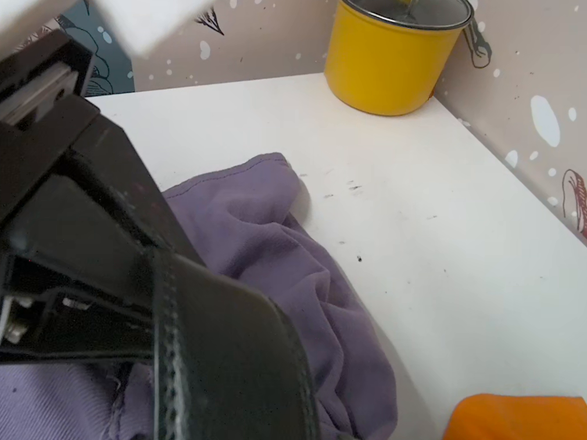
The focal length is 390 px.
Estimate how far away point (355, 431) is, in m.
0.238
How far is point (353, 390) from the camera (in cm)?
25.2
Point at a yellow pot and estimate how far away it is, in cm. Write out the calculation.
Location: (385, 49)
Edges: (337, 4), (442, 70)
Size in pixels = √((442 - 337)² + (70 - 4)²) = 124 px
True size ≈ 16.0 cm
Distance = focal length × true size / size in pixels = 390 × 16.0 / 124 = 50.3 cm
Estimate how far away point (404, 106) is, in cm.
54.0
